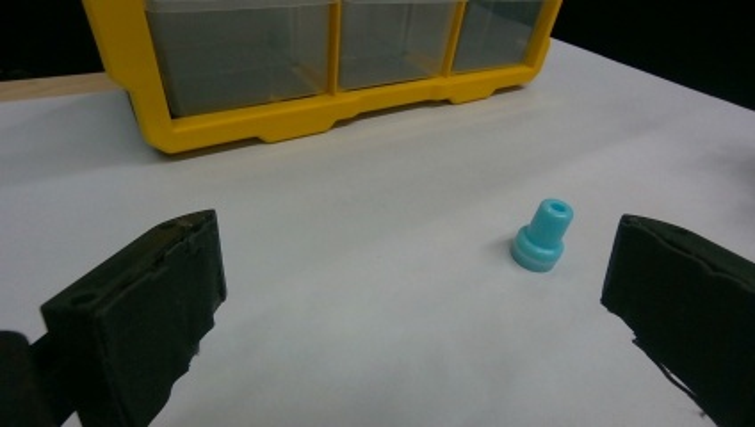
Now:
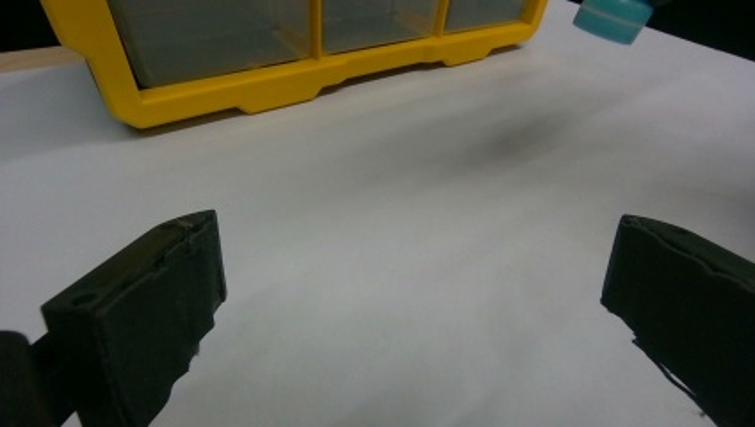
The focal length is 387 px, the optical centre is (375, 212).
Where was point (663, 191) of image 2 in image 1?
hidden
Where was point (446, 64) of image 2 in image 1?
[452, 102]
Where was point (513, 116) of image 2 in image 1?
[515, 152]
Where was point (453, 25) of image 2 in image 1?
[459, 67]
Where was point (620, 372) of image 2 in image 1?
[611, 394]
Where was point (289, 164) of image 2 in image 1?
[304, 190]
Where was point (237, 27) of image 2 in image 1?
[262, 65]
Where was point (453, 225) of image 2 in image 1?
[455, 251]
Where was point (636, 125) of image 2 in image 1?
[632, 163]
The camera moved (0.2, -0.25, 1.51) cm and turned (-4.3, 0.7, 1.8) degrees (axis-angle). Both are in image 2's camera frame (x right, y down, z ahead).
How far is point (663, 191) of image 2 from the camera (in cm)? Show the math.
In image 1: hidden, so can't triangulate
Depth by eye ≈ 24.6 cm
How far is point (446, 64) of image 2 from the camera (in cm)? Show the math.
In image 1: (452, 102)
Lens distortion: small
Corrected for the turn = (452, 102) rotated by (4.3, -0.7, -1.8) degrees = (445, 68)
Disparity in y = 68 - 64 = 4 px, too small to triangulate
Depth by eye ≈ 35.0 cm
